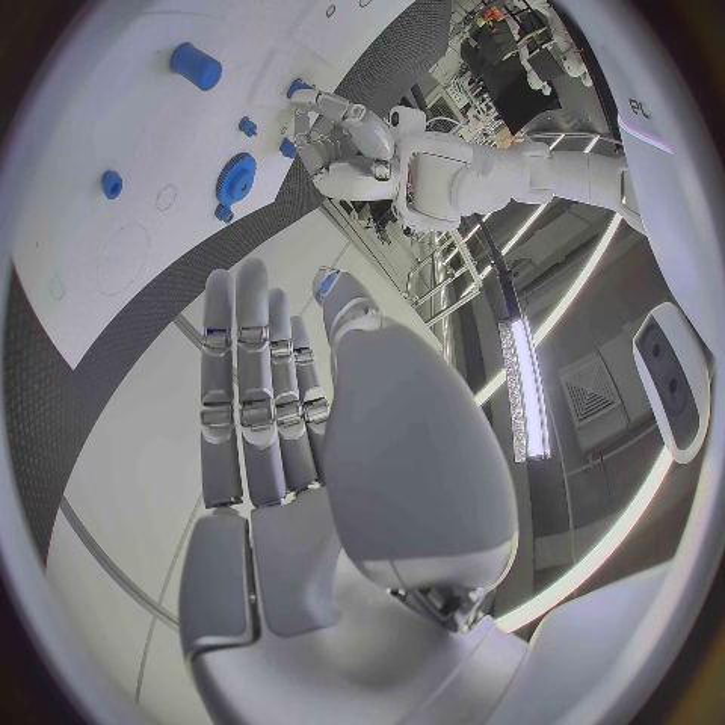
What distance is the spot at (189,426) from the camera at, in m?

roughly 0.866 metres

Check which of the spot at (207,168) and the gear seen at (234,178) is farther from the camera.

the gear seen at (234,178)

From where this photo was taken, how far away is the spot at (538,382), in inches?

roughly 18.4 inches

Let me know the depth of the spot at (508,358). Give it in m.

roughly 0.558 metres

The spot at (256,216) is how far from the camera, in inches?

roughly 13.4 inches

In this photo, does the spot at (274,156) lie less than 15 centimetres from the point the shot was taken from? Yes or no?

no

